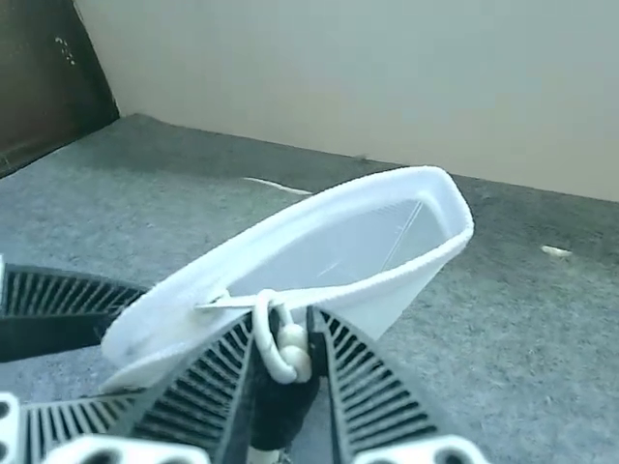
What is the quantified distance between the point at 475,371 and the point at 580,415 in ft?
0.210

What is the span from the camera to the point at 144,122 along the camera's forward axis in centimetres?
68.2

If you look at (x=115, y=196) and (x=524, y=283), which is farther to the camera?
(x=115, y=196)

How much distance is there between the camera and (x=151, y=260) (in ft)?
1.382

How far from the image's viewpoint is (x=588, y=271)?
351mm

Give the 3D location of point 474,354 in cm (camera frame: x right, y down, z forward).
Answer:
(10.8, 8.5, 30.7)

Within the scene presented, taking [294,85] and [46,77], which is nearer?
[294,85]

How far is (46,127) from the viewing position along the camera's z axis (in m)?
0.653

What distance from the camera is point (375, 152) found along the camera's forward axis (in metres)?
0.520

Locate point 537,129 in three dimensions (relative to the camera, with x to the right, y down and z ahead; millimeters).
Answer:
(207, -99, 419)

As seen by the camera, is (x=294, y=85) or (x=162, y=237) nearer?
(x=162, y=237)

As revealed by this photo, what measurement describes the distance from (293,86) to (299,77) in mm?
15

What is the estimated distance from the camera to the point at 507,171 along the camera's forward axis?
1.502 ft

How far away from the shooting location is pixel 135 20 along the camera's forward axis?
57.3cm

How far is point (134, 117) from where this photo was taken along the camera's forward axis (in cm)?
70.6

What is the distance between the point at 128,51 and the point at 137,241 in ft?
1.072

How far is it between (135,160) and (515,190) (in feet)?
1.530
